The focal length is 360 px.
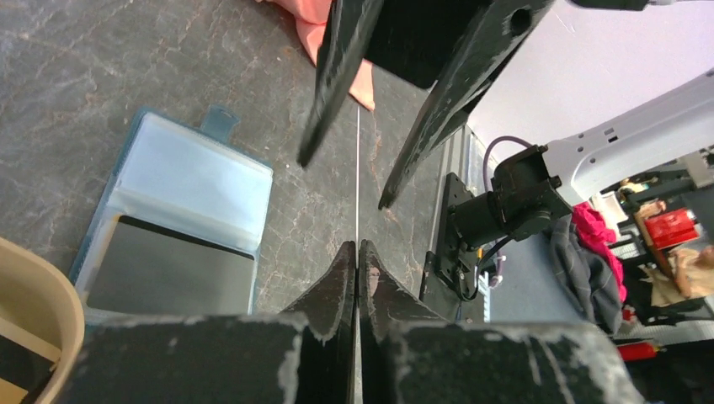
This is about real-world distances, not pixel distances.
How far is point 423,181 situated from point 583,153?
19.3 cm

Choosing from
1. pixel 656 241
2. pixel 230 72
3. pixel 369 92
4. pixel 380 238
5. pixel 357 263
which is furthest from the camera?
pixel 656 241

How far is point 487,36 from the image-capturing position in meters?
0.131

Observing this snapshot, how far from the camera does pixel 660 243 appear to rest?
8.996ft

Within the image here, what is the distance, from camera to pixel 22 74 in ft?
0.683

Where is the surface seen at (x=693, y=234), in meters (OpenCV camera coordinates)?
(2.407, 0.228, 2.626)

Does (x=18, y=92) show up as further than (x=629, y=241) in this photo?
No

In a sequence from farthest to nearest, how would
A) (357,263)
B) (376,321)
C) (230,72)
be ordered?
(230,72) → (357,263) → (376,321)

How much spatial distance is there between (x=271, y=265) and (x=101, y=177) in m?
0.123

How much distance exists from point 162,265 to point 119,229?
30 millimetres

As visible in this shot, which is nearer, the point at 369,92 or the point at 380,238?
the point at 380,238

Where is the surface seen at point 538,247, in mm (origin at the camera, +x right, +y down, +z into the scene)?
(354, 88, 730)

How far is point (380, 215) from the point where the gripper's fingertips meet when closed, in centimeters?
25.1

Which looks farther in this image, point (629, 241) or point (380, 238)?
point (629, 241)

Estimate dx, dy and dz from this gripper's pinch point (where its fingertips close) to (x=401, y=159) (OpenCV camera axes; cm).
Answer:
(1.7, -3.5, -1.0)

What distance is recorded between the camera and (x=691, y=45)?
1.783ft

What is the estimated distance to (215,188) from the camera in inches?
9.81

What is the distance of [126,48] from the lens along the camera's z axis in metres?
0.262

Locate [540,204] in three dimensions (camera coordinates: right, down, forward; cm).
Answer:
(19.5, 0.1, 39.9)

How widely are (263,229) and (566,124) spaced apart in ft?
2.077

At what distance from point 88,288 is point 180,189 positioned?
0.076 meters

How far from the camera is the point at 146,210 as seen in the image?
0.704 ft

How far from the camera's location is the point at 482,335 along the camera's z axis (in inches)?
1.29

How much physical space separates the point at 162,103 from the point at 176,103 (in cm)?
1.1

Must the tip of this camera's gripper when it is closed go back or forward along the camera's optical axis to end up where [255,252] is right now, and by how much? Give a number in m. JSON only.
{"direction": "forward", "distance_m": 0.111}

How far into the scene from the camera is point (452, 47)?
170 millimetres

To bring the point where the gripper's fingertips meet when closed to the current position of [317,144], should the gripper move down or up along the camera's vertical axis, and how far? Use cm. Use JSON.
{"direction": "up", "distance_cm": 4.1}
